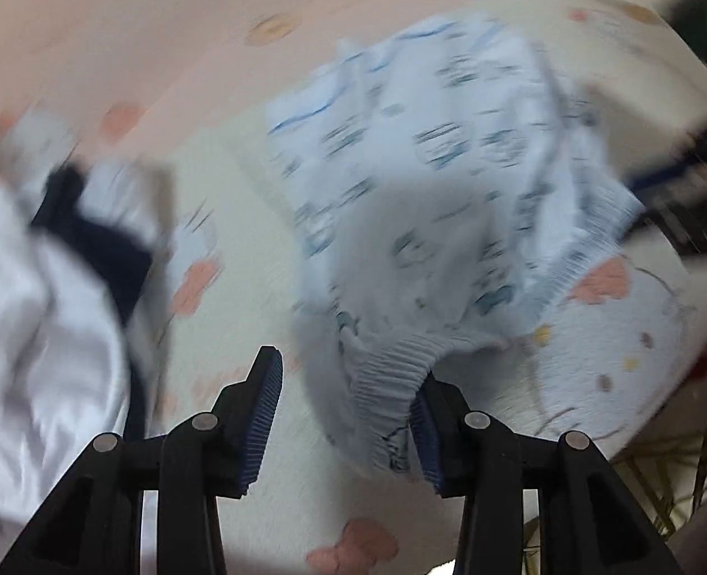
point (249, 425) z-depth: 79 mm
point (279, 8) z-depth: 396 mm
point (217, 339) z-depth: 255 mm
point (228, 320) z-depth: 258 mm
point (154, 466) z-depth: 63 mm
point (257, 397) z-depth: 89 mm
